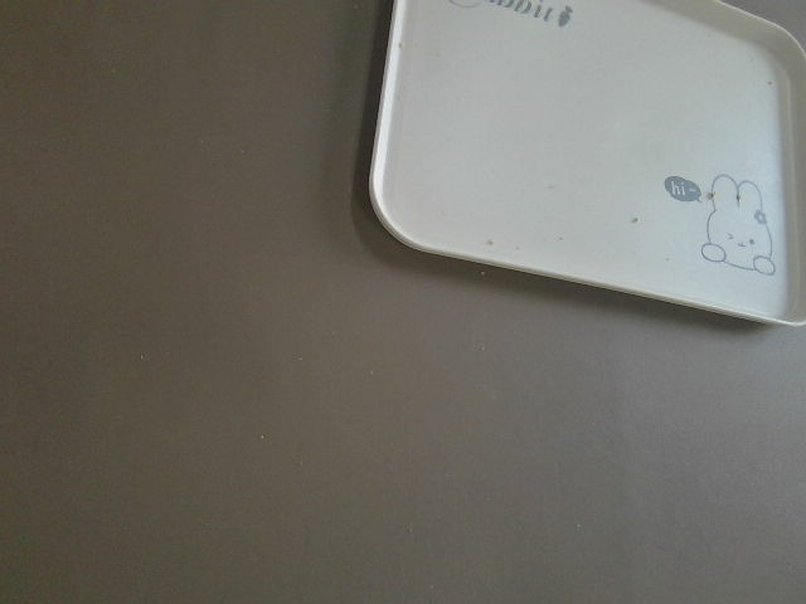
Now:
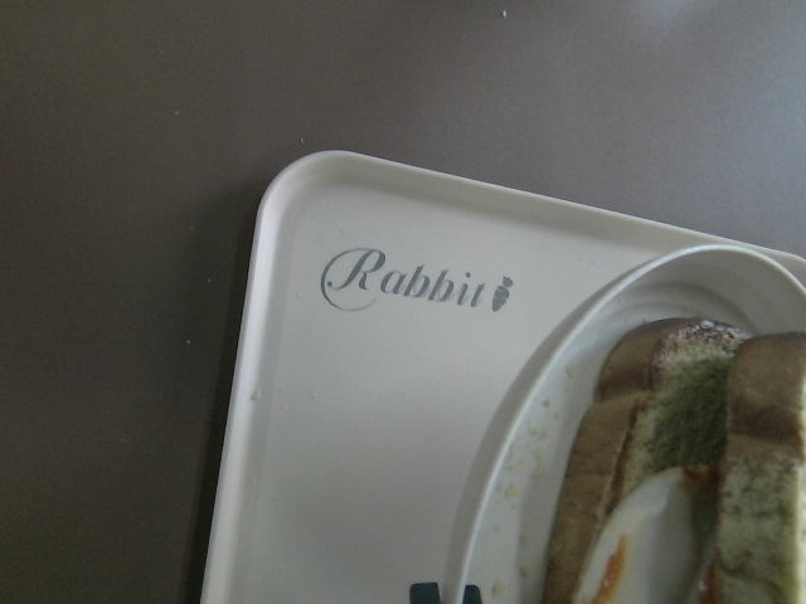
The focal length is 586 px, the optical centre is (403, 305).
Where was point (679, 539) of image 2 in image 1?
out of view
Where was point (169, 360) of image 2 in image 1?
out of view
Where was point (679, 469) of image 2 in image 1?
out of view
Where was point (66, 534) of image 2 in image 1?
[303, 42]
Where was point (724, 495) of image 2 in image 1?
out of view
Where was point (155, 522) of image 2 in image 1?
[354, 48]
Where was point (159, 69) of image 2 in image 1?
out of view
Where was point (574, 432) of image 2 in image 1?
out of view
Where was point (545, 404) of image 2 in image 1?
out of view
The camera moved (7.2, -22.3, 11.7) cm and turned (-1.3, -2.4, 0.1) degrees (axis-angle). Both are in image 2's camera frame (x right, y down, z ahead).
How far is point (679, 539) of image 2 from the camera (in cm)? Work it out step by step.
In image 1: out of view, so can't triangulate
Depth by eye ≈ 14.5 cm
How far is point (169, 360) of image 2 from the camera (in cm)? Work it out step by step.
In image 1: out of view, so can't triangulate
Depth by eye ≈ 21.2 cm
